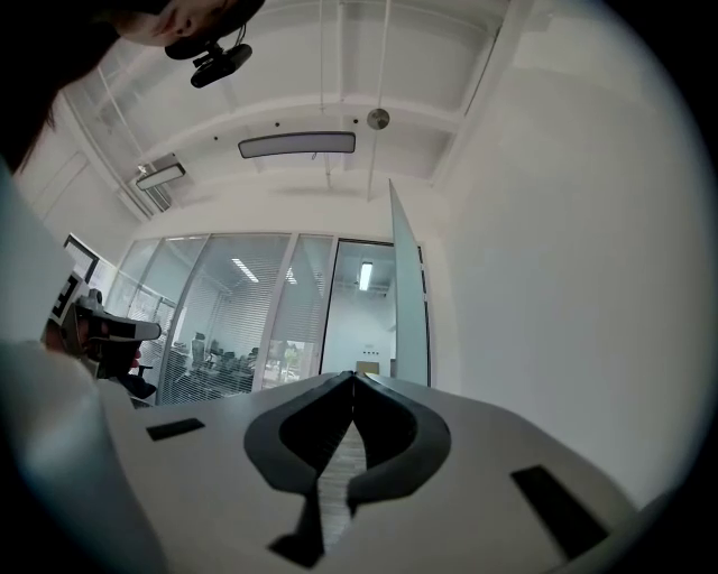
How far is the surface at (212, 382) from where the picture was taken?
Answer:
The camera is 1.08 m from the surface at (212, 382).
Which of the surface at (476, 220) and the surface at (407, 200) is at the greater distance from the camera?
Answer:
The surface at (407, 200) is the farther one.
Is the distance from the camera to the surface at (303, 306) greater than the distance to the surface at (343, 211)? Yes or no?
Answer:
no
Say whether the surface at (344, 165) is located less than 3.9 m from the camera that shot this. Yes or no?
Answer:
yes
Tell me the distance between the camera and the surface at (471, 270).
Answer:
1.31 m from the camera.
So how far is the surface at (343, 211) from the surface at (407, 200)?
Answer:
The distance is about 0.91 m.
